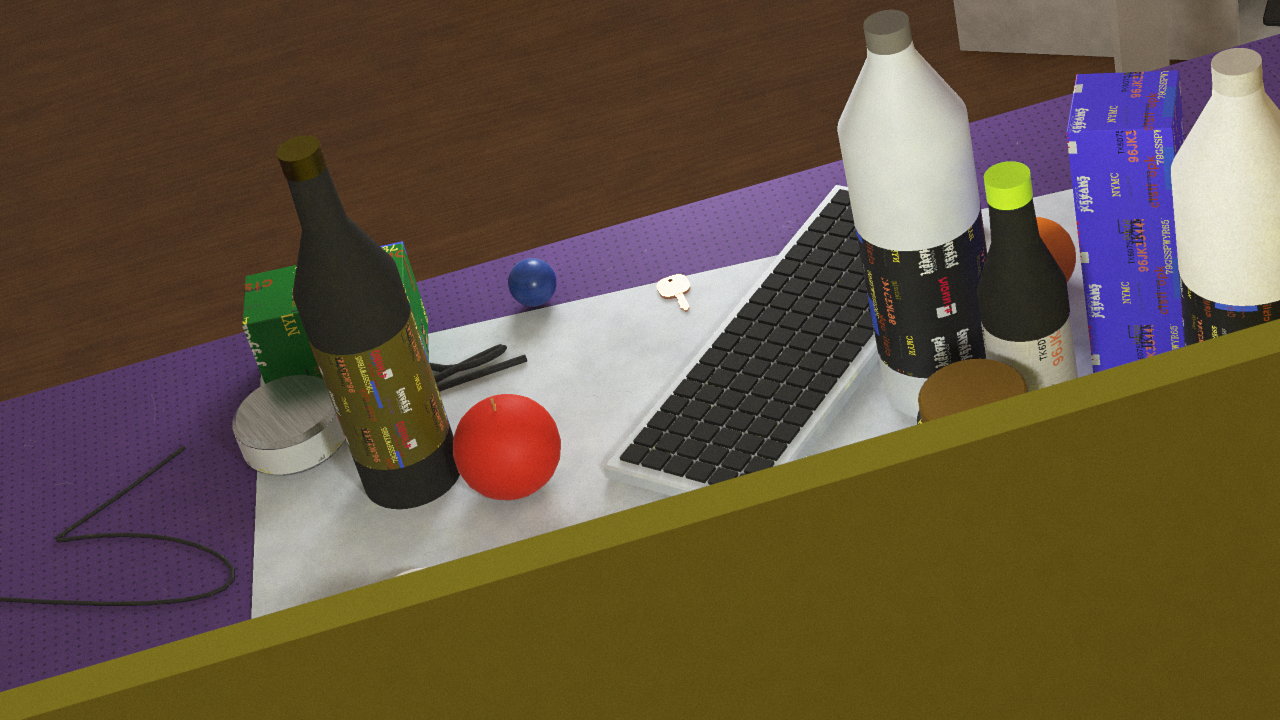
Along the camera's viewing axis, the point at 1044,291 is 1.60 metres out.
A string stretched from the key near 675,289 to the point at 305,291 would measure 0.36 metres.
The can near 288,426 is at a depth of 1.84 metres.
Between the key near 675,289 and the point at 795,162, the one that lies farther from the camera is the point at 795,162.
From the look of it, the box near 1127,211 is 1.65 metres from the camera.
The distance from the camera to the point at 305,291 comes out to 1.68 metres.
